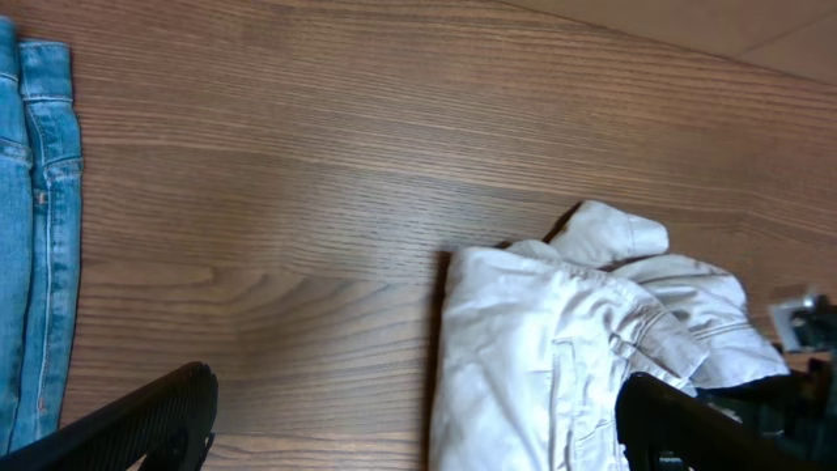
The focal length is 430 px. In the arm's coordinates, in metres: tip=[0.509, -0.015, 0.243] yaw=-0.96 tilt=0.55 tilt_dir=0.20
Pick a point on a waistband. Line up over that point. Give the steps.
Waistband: pixel (45, 54)
Going straight down, the gripper lands at: (342, 292)
Offset right in the image: about -0.203 m
Offset up in the image: about 0.163 m
Image right, in the arm's axes = (cos(yaw), sin(yaw)) = (cos(-0.96), sin(-0.96)) = (0.574, -0.819)
Image up, in the arm's axes = (-sin(yaw), cos(yaw)) = (0.819, 0.574)
Move = offset right * image right + offset up * image up = -0.203 * (0.574, -0.819) + 0.163 * (0.819, 0.574) = (0.017, 0.260) m
Goal = tip + move = (0.509, -0.015) + (0.017, 0.260) = (0.526, 0.245) m
Length of the move = sqrt(0.017^2 + 0.260^2) = 0.261 m
Already lined up (within 0.02 m)? 0.261 >= 0.02, so no
